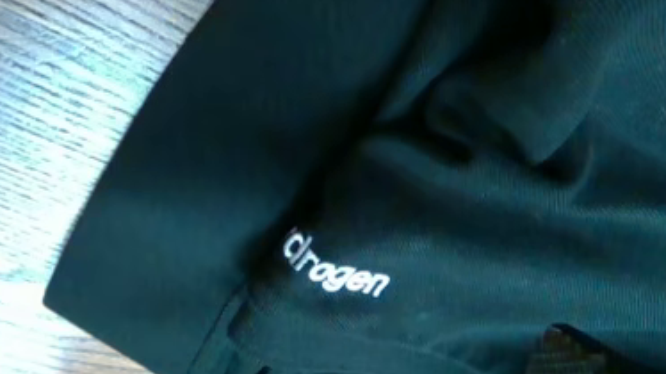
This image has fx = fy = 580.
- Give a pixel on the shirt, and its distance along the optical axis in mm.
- (544, 86), 139 millimeters
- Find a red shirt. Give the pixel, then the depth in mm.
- This image doesn't seem to have a red shirt in it.
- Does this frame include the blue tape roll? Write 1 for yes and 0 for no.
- 0
